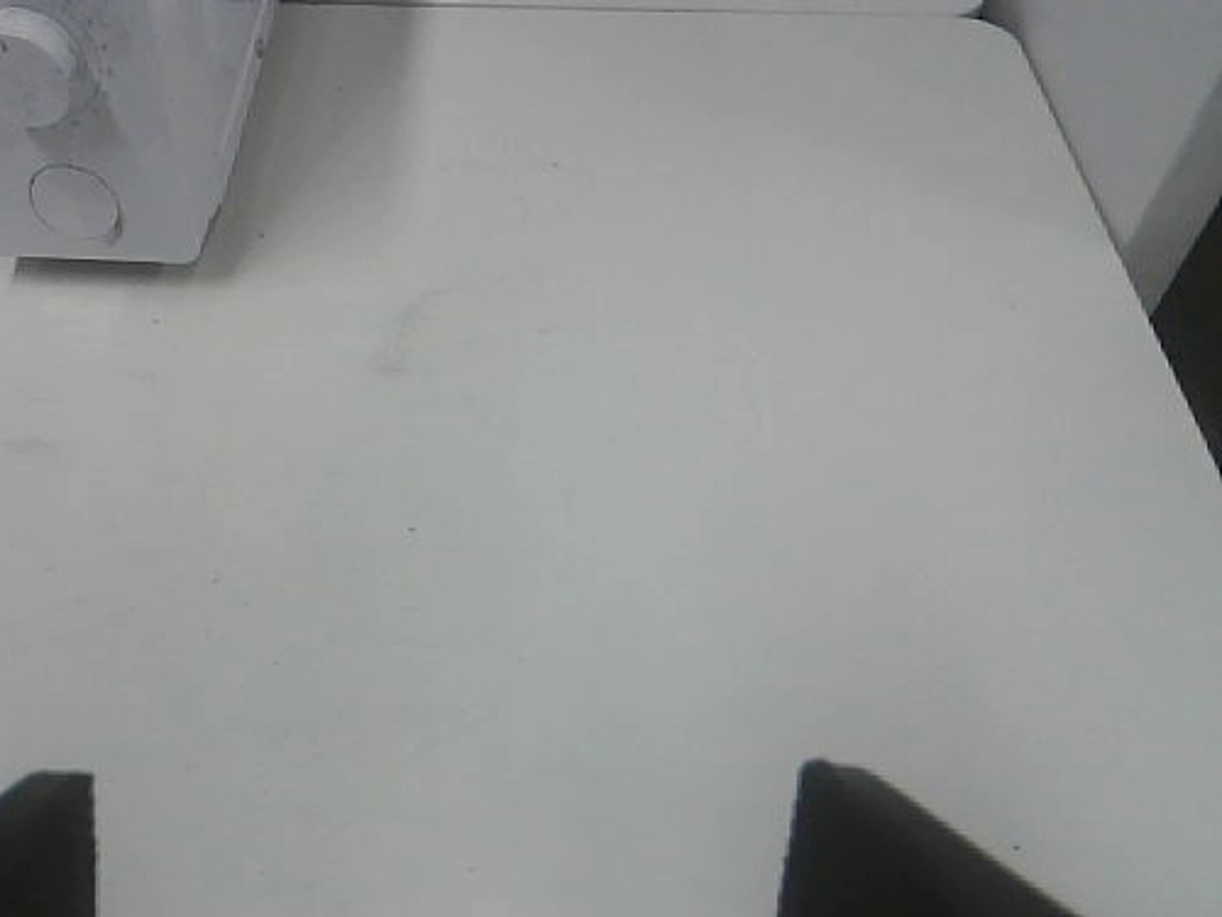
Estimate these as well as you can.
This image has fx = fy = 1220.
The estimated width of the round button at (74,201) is 1.4 in.
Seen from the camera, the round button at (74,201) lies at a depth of 19.3 in.
